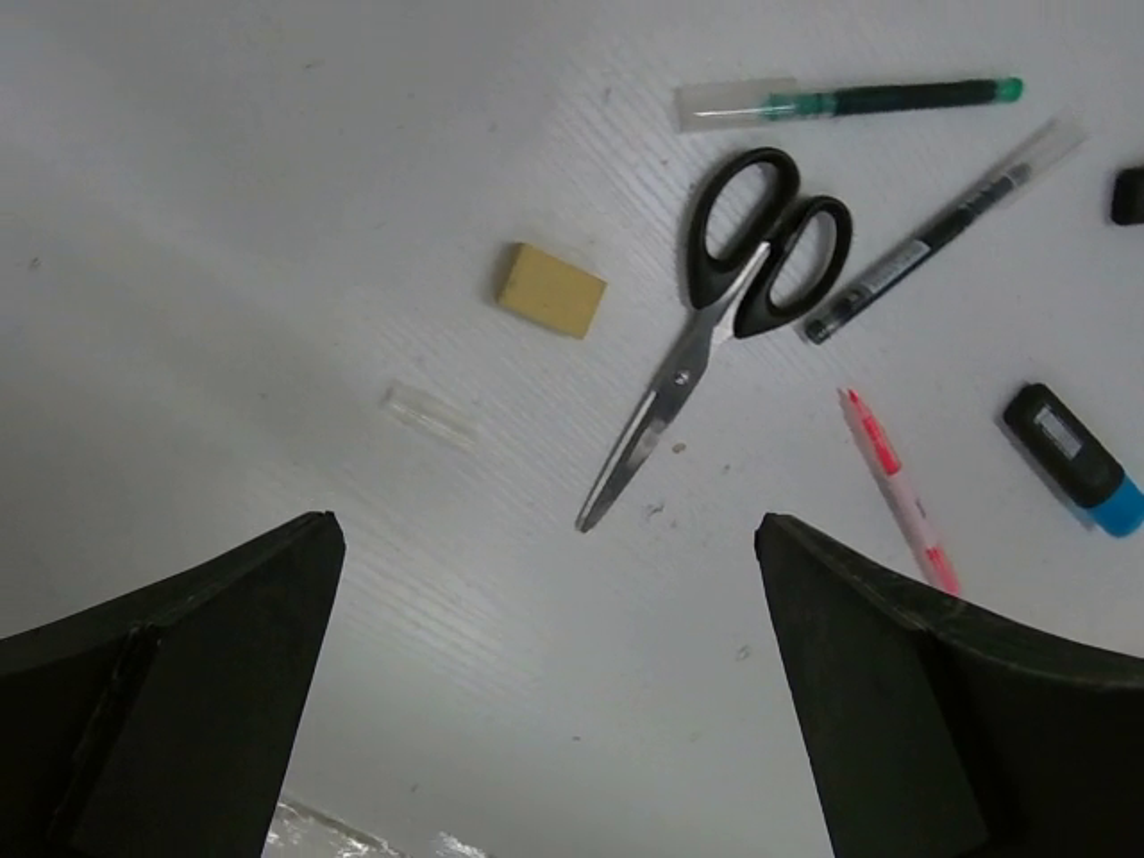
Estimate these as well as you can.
What is the length of the yellow eraser at its widest or tallest, whichever is longer?
=> 3.1 cm
For my lab report, what is the width of the yellow eraser?
=> 2.1 cm
Give me the range from the camera to the pink-capped marker.
=> 30.4 cm
